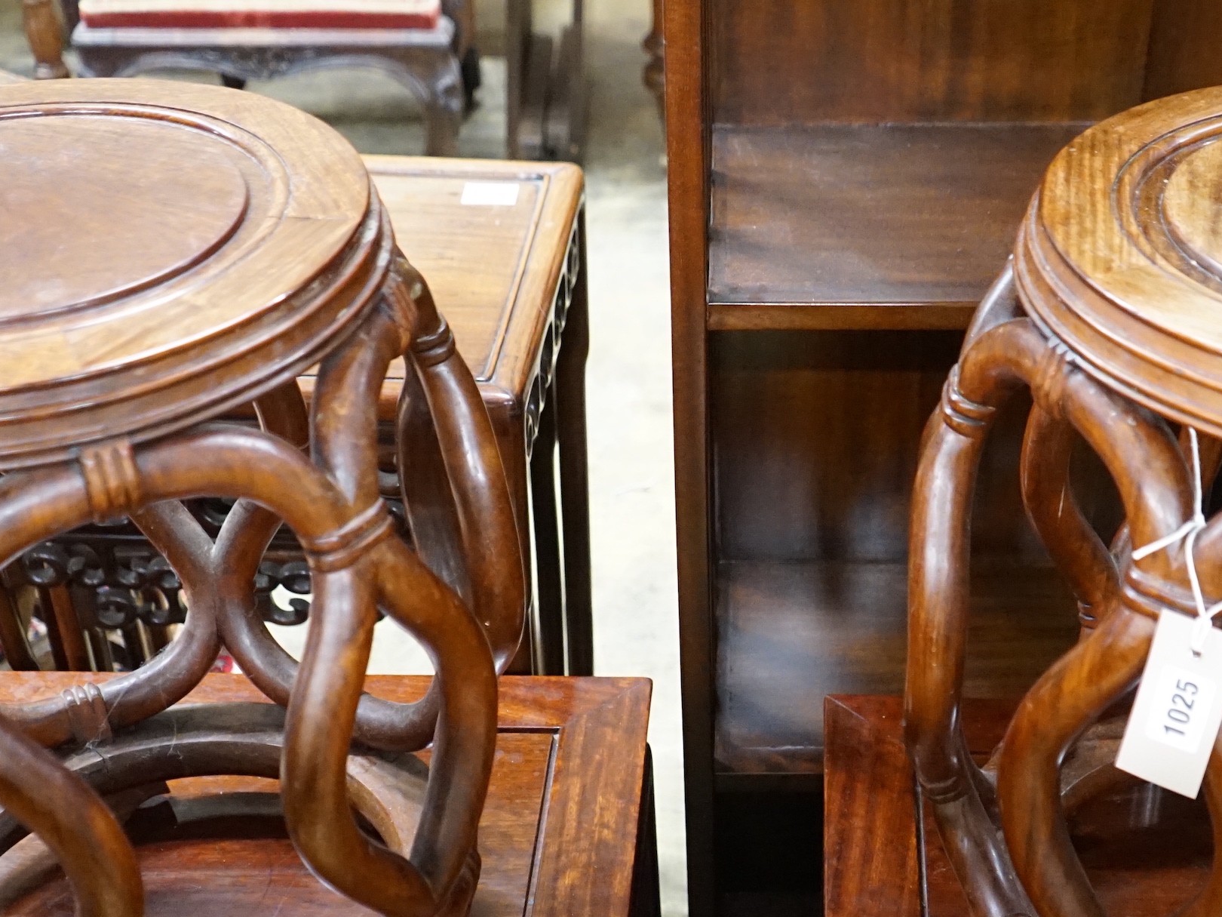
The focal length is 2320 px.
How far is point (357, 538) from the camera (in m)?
1.051
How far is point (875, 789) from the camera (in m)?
1.456
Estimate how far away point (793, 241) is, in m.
1.497
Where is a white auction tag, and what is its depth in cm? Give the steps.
Position in the image: (1180, 704)
Edges: (1157, 785), (1202, 625)
Size in the image = √((1202 - 1157)² + (785 - 625)²) = 166 px
Actual size ≈ 7.4 cm
Depth = focal length · actual size / size in the image = 2320 · 7.4 / 166 = 103.4 cm
